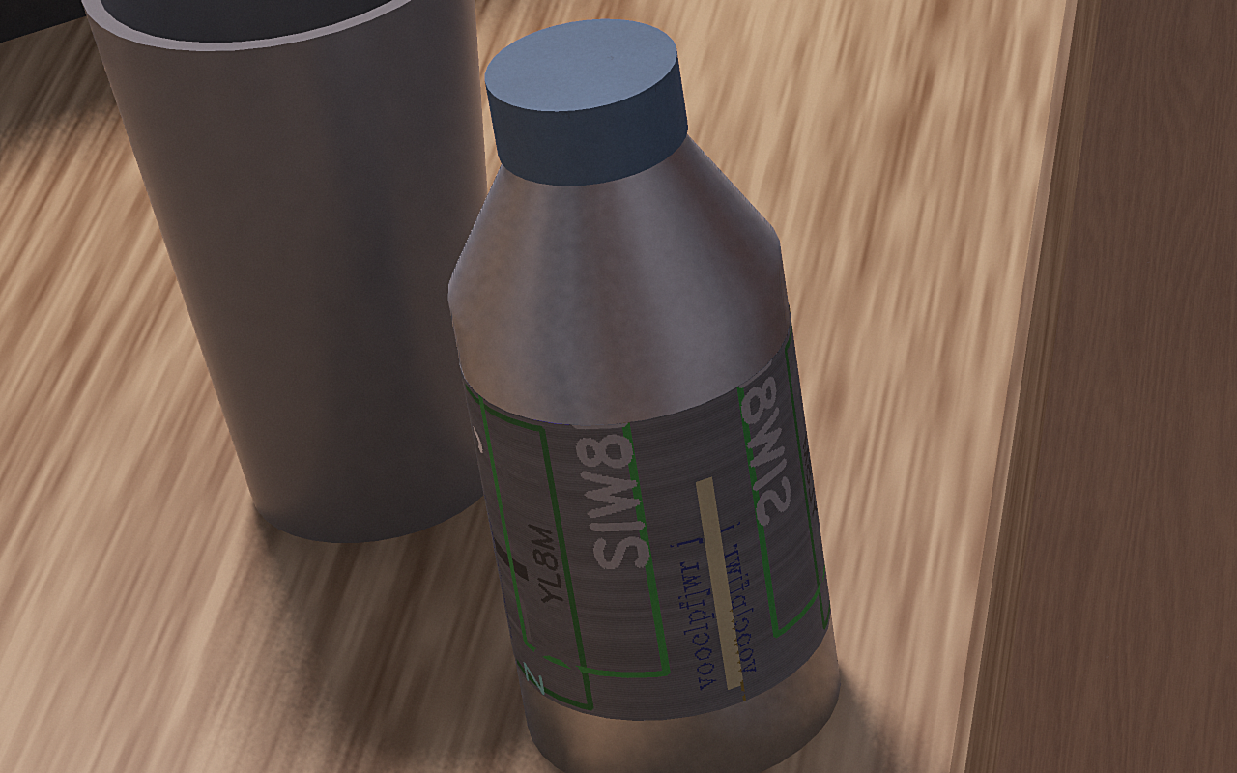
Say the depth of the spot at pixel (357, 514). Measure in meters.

0.768 metres from the camera.

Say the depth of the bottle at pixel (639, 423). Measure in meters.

0.657 metres from the camera.

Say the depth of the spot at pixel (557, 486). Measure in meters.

0.667 metres from the camera.

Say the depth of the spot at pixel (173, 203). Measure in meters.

0.738 metres from the camera.

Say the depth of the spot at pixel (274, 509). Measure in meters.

0.776 metres from the camera.

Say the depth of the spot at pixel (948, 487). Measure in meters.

0.760 metres from the camera.

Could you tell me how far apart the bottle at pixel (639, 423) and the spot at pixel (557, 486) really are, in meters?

~0.019 metres

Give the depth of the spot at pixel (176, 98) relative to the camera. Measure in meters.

Around 0.719 metres.

